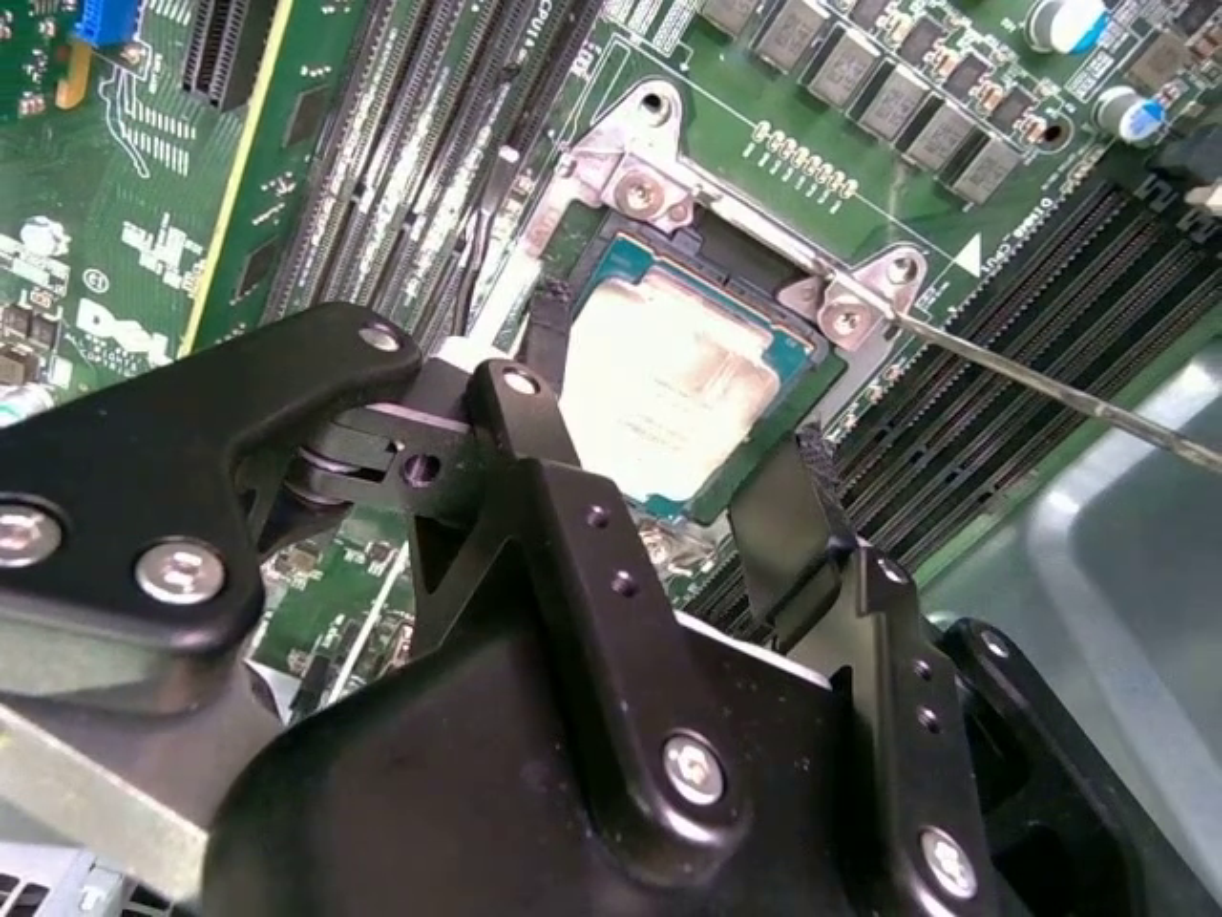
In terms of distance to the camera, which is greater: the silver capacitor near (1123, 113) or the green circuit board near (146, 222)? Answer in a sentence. The green circuit board is farther.
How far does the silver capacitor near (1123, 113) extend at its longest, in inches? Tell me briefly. Around 0.4 in long.
